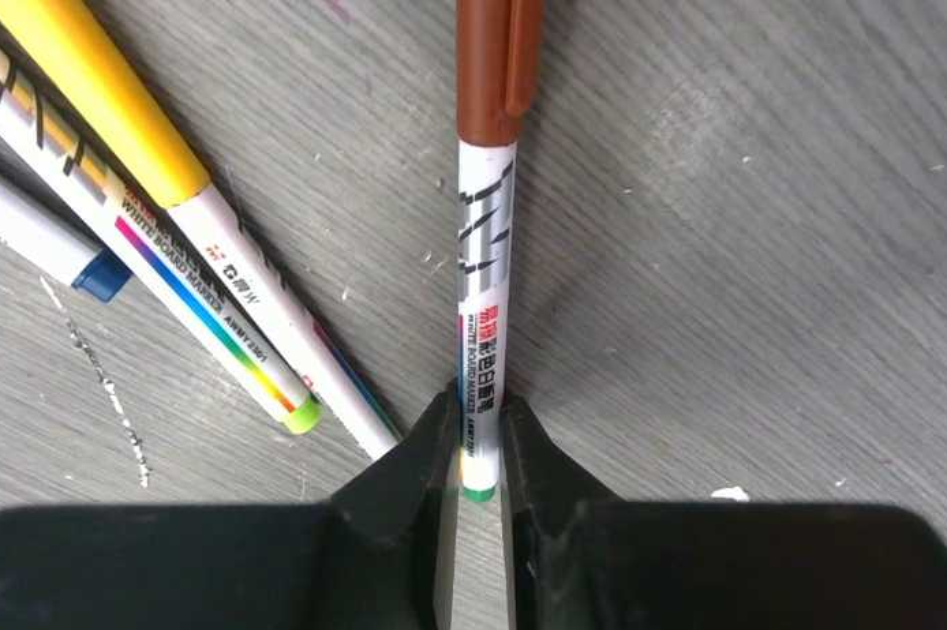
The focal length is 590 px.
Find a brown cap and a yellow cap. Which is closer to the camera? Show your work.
Brown cap: at (490, 51), depth ≈ 8.5 cm
Yellow cap: at (302, 419), depth ≈ 14.7 cm
Comparison: 8.5 < 14.7
Closer: brown cap
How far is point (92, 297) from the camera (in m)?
0.140
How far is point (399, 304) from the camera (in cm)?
13.2
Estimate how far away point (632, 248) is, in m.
0.118
